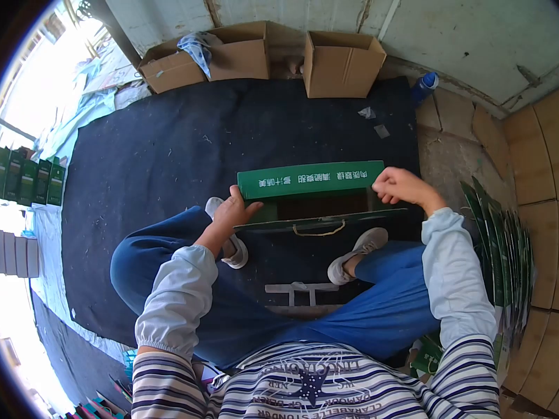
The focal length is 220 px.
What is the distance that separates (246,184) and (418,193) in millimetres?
358

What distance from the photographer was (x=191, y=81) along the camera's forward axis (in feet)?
2.565

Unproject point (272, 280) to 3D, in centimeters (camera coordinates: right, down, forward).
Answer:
(-2.8, 23.9, 69.7)

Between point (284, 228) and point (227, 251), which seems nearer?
point (284, 228)

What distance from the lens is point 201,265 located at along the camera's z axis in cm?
31.5

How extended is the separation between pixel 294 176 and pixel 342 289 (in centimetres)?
43.8

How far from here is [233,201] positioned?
451 millimetres

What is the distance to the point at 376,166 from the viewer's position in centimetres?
46.9

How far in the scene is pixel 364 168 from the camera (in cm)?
46.6

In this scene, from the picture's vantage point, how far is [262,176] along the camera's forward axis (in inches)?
19.11

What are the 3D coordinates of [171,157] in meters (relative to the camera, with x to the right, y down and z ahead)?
(-0.445, -0.210, 0.779)

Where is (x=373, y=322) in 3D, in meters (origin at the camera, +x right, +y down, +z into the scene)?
(0.174, 0.217, 0.340)

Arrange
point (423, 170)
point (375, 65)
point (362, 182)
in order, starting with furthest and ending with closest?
point (423, 170) → point (375, 65) → point (362, 182)

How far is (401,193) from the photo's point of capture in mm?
340

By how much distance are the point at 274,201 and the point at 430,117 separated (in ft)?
2.601

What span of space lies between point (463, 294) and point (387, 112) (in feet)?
2.443

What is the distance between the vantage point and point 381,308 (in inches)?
13.70

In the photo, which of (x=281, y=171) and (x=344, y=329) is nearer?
(x=344, y=329)

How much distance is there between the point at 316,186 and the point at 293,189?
0.172 ft

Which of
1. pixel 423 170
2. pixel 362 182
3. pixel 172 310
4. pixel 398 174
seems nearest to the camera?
pixel 172 310

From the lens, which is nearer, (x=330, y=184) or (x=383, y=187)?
(x=383, y=187)

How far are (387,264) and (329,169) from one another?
0.846ft

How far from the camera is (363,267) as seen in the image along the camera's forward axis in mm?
549
